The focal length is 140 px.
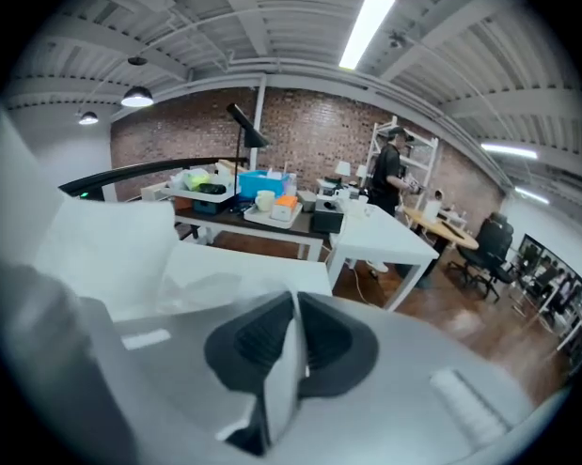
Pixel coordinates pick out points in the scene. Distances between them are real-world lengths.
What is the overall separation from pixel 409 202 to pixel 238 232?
3566 millimetres

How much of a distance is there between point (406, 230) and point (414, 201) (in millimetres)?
2673

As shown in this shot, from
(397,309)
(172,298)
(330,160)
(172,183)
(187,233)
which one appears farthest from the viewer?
(330,160)

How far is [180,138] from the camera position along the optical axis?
90.64 inches

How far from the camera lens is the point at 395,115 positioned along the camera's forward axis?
70.77 inches

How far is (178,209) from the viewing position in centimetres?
62.7

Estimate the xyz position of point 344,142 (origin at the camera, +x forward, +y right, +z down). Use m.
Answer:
(2.186, 0.971, -1.632)

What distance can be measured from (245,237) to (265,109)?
2.296 m

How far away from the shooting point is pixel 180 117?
2.082m

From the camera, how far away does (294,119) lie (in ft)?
6.847

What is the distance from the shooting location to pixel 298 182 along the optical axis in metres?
2.594

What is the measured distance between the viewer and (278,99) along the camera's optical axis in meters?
1.926

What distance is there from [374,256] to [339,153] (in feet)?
7.843

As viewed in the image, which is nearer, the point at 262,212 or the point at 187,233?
the point at 262,212

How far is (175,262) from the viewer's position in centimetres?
32.4

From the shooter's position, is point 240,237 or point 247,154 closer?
point 240,237

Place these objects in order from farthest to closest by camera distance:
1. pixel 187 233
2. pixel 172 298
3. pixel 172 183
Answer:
pixel 187 233
pixel 172 183
pixel 172 298

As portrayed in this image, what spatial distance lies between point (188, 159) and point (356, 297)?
6.754 feet

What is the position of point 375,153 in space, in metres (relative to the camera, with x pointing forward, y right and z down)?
(2.116, 1.541, -1.426)

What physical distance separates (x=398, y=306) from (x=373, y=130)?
2805 millimetres

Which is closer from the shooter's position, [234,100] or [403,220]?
[234,100]

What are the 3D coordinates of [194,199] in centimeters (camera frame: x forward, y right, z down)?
(60.7, -47.5, -15.6)

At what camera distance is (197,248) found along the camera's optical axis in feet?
1.282
